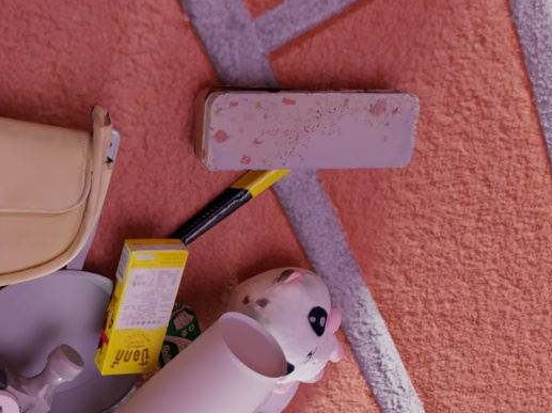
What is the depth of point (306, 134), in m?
0.901
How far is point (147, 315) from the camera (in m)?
0.961
